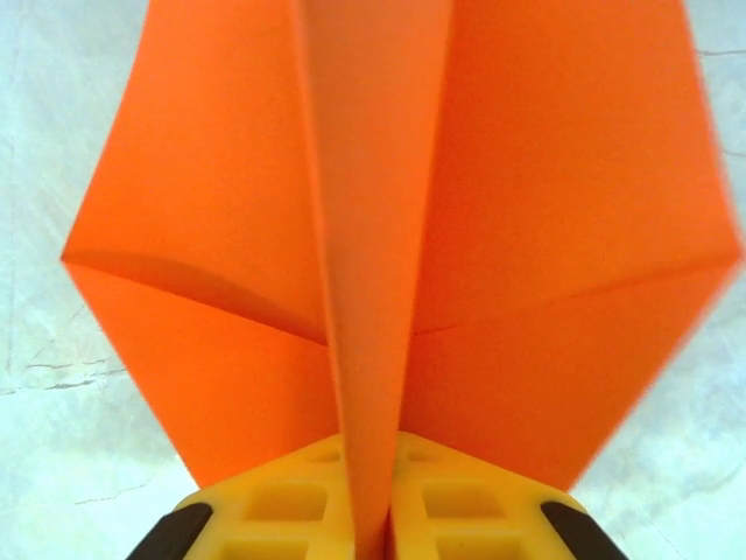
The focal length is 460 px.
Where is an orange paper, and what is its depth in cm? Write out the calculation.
Position in the image: (438, 221)
Opposite edges: (74, 278), (726, 278)
Size in pixels = 726 − 74 = 652 px
Actual size ≈ 12.3 cm
Depth = focal length × actual size / size in pixels = 460 × 12.3 / 652 = 8.7 cm
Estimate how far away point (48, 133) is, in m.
0.082
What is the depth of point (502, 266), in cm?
8.5
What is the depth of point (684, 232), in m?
0.082
